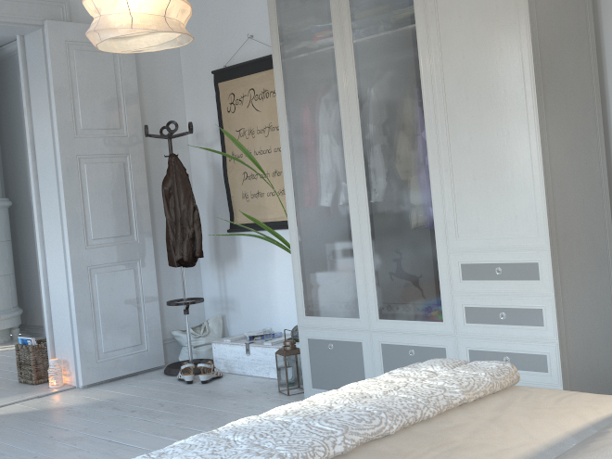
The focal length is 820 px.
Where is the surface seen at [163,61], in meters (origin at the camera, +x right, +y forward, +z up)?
(-1.02, 5.84, 1.21)

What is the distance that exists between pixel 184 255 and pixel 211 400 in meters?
1.11

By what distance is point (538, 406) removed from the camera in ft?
6.30

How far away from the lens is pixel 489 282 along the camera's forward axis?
11.8ft

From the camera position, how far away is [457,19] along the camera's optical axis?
11.8 feet

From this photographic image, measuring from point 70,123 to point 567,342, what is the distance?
3269 millimetres

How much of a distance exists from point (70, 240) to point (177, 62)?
1.63 meters

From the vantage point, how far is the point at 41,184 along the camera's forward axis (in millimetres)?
5280

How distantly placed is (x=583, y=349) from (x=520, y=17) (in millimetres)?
1414

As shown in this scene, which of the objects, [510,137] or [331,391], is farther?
[510,137]

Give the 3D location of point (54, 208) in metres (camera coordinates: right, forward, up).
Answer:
(-1.62, 5.20, 0.14)

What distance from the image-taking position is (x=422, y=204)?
620 centimetres

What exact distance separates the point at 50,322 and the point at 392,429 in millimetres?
4116

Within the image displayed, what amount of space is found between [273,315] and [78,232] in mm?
1408

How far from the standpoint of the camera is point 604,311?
12.4 feet

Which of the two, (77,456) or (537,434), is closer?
(537,434)

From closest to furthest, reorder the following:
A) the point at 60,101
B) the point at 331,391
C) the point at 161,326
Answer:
the point at 331,391
the point at 60,101
the point at 161,326

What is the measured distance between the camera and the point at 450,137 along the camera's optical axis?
3.67 metres

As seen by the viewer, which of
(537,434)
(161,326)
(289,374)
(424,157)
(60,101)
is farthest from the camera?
(424,157)

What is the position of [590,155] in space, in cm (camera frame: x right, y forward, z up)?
(125, 374, 33)

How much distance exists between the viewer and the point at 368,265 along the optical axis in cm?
403

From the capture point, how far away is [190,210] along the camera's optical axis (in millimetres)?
5309

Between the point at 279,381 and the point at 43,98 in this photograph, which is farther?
the point at 43,98
